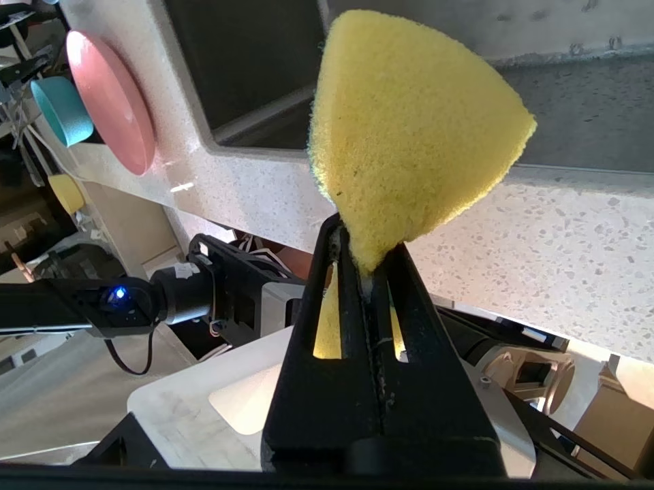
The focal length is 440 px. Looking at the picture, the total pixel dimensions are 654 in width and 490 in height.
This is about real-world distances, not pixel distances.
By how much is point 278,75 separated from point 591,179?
1.398ft

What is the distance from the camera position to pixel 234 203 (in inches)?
20.88

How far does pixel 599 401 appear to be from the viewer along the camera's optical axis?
4.275 ft

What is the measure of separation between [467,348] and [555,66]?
318 millimetres

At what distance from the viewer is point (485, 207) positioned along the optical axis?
26.7 cm

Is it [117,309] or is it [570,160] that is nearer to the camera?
[570,160]

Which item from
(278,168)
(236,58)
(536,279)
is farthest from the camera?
(236,58)

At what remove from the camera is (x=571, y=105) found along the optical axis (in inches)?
12.17

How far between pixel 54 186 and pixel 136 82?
3.257 ft

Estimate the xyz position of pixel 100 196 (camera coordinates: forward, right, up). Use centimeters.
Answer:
(133.9, -70.3, 15.1)

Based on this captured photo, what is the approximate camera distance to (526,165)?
25.3 centimetres

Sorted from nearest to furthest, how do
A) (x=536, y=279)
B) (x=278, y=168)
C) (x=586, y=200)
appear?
1. (x=586, y=200)
2. (x=536, y=279)
3. (x=278, y=168)

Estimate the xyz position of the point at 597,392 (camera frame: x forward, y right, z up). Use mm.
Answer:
(1325, 811, -443)

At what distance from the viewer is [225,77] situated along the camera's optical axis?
1.693 feet

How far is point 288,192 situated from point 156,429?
23.5cm

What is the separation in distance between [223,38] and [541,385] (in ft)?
2.339

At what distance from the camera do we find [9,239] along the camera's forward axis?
1.376m

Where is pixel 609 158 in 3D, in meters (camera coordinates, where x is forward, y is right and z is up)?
(0.233, 0.148, 0.046)

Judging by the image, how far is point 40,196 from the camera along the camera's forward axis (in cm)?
140.0

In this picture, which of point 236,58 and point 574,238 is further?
point 236,58

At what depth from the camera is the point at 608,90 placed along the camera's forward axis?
310 millimetres

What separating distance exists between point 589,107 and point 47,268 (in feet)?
5.020

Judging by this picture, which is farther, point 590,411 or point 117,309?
point 590,411
